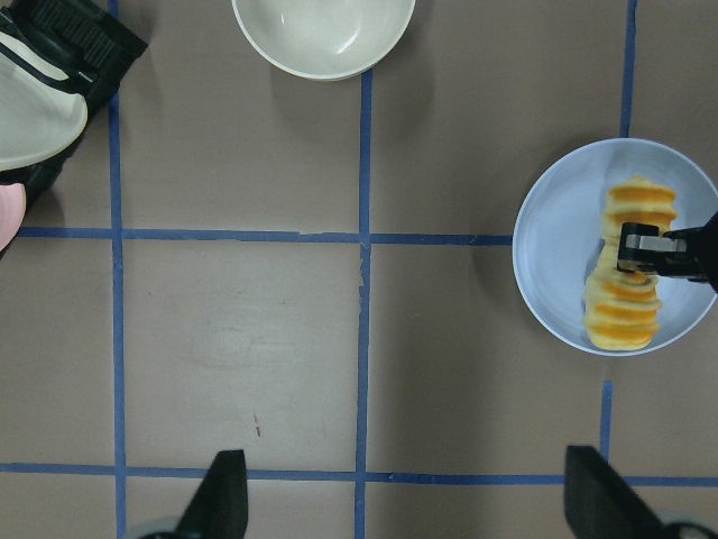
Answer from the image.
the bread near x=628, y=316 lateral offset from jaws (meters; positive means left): -0.223
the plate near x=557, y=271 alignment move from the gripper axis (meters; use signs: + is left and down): (-0.172, -0.019)
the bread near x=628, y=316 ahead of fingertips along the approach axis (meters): 0.305
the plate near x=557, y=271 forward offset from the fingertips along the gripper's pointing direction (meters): 0.346
